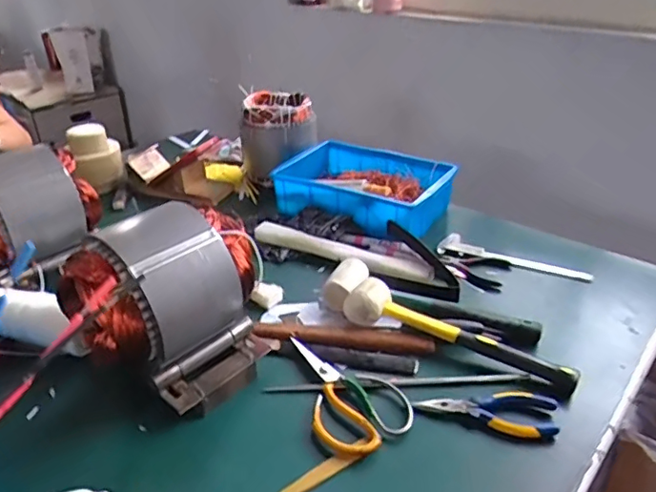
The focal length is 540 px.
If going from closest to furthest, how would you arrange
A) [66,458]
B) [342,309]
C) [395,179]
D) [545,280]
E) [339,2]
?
[66,458], [342,309], [545,280], [395,179], [339,2]

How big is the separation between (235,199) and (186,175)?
110 mm

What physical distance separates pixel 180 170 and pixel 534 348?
74.8 cm

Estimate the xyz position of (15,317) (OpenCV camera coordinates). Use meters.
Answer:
(-0.380, 0.086, 0.658)

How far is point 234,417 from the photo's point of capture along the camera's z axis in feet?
1.949

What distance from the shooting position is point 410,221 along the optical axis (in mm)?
895

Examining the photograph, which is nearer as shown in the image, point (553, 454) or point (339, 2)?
point (553, 454)

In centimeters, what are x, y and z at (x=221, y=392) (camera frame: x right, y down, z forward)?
(-11.7, 16.1, 59.4)

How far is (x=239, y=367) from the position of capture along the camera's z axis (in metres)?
0.621

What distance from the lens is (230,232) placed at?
0.614 metres

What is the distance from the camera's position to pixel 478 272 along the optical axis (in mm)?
847

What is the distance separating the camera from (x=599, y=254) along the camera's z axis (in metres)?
0.892

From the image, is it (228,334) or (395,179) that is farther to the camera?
(395,179)

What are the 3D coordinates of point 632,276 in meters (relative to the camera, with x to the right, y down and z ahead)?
(0.457, 0.046, 0.811)

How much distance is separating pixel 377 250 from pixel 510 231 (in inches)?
11.05

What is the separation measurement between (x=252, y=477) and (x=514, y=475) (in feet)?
0.850

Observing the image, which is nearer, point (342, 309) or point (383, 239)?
point (342, 309)

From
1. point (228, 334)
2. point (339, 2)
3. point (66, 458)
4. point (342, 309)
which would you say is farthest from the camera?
point (339, 2)

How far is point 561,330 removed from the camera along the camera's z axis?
0.754 m

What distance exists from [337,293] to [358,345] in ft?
0.280

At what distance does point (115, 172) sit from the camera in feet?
3.708

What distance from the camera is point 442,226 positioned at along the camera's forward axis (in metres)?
1.046

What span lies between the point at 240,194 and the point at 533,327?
66.7 cm
